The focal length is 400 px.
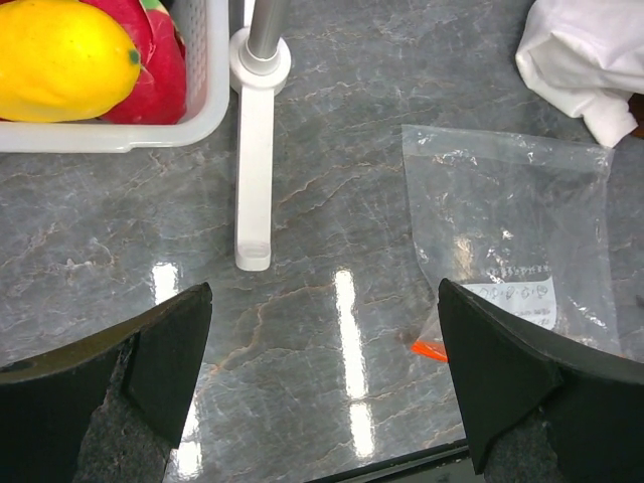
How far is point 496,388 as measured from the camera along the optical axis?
0.098 m

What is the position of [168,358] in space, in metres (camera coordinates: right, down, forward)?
(-0.044, 0.032, 0.110)

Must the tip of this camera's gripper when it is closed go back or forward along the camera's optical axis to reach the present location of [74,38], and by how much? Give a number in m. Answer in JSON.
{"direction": "forward", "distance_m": 0.036}

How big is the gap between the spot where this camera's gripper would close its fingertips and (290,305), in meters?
0.227

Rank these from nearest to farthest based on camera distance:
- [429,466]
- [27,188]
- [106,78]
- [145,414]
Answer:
1. [145,414]
2. [106,78]
3. [27,188]
4. [429,466]

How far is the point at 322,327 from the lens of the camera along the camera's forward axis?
0.377 metres

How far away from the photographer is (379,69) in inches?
15.92

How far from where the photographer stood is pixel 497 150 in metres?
0.440

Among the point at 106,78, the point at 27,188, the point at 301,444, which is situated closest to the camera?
the point at 106,78

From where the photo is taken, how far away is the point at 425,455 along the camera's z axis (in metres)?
0.402

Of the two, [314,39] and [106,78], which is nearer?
[106,78]

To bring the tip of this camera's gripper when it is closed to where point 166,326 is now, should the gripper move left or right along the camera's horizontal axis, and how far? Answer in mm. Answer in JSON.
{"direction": "left", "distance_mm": 43}

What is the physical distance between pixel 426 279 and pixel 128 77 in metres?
0.315

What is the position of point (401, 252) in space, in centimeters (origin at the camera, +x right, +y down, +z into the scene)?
(7.6, 0.9, 40.3)

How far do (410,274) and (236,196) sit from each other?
189mm

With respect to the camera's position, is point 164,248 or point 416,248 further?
point 416,248

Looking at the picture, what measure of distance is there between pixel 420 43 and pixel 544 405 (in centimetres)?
42.4

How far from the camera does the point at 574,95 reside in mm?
448

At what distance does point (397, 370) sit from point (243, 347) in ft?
0.513

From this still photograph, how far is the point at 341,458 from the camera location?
377 mm

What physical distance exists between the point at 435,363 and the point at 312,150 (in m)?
0.251

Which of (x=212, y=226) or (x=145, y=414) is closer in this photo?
(x=145, y=414)

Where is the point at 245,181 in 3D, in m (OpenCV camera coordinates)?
(-0.072, -0.053, 0.342)

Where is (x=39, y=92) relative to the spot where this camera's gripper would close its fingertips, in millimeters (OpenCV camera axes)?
(-144, -95, 48)

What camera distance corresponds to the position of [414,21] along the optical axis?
0.417 meters

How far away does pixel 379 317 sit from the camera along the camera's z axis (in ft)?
1.292

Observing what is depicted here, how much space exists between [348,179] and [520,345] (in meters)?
0.317
